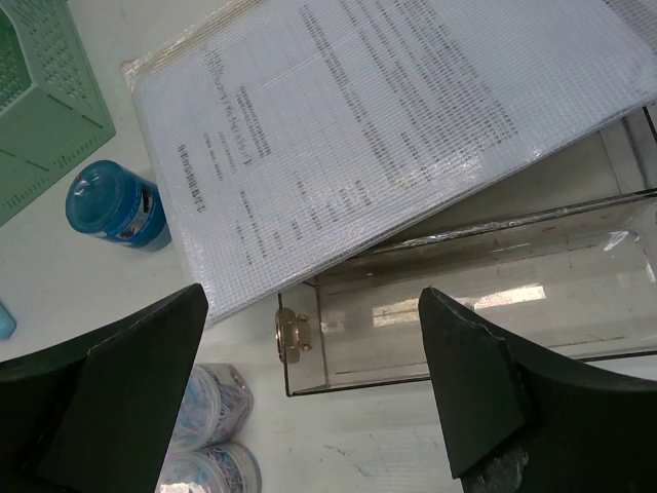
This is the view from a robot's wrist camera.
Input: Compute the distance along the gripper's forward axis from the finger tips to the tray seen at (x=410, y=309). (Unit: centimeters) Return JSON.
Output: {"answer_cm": 7.0}
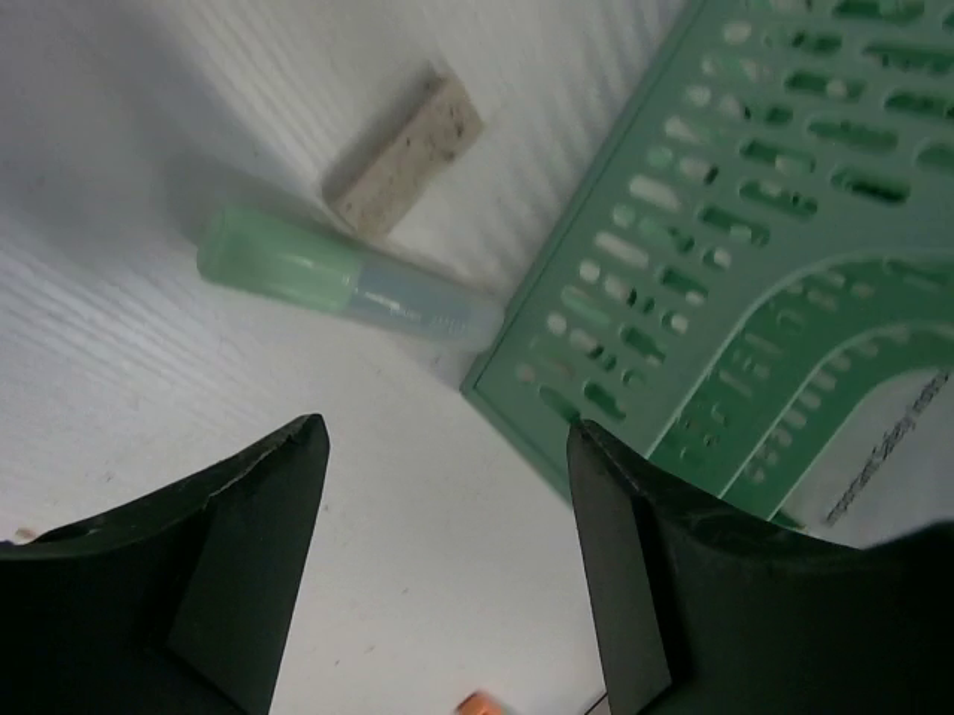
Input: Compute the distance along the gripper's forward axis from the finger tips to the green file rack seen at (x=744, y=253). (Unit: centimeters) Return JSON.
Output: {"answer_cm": 6.4}
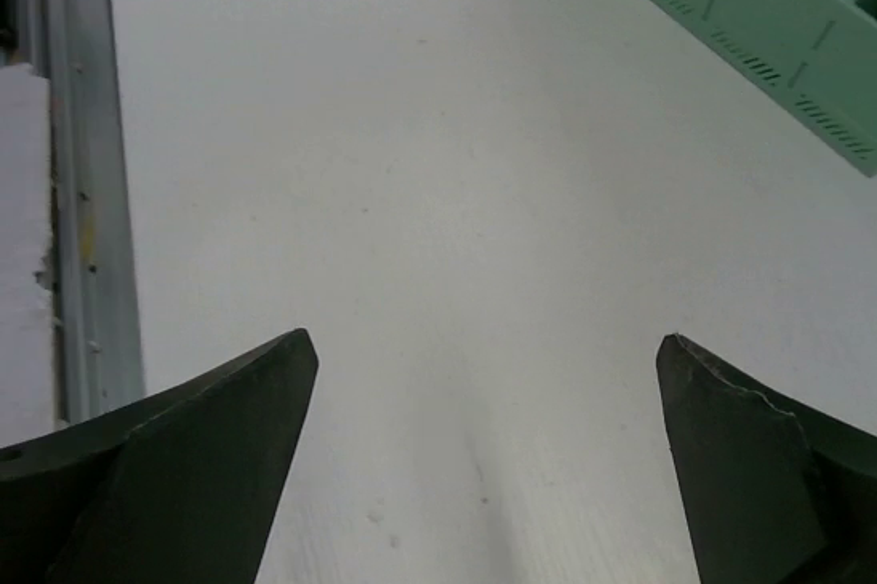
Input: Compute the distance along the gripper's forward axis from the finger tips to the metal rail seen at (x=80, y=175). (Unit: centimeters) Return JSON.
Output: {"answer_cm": 20.9}
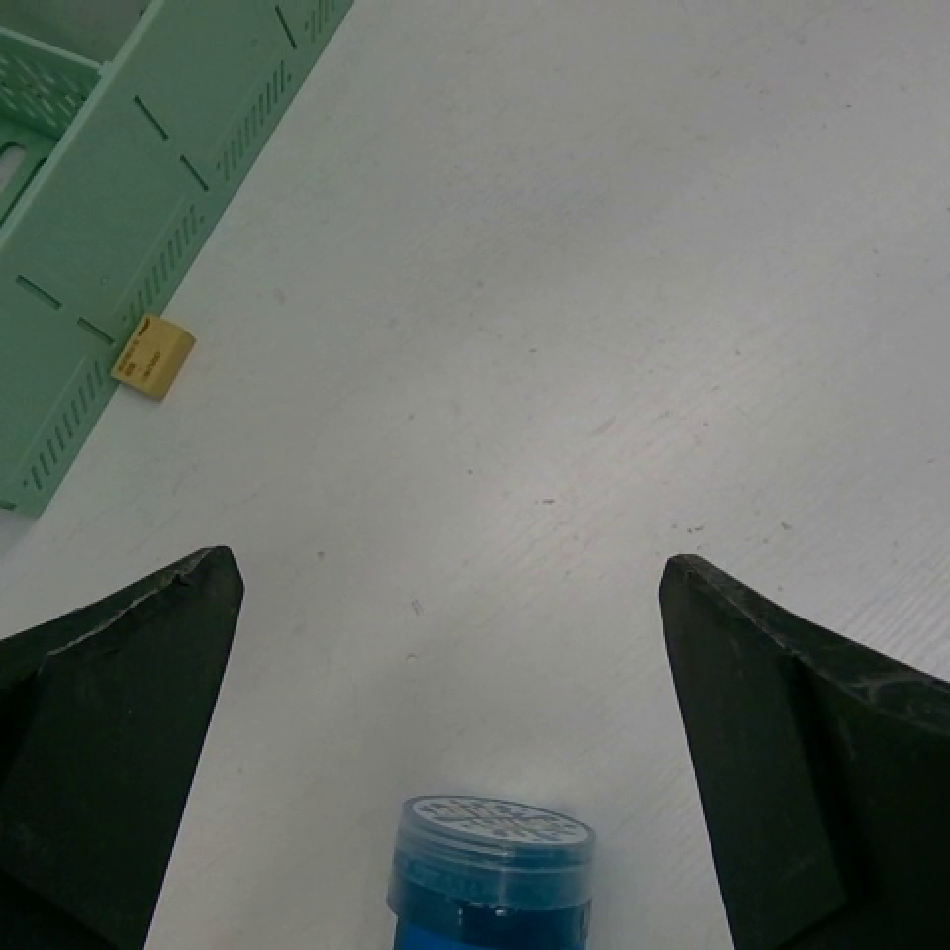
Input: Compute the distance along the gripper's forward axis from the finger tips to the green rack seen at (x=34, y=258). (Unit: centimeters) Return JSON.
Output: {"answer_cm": 15.5}
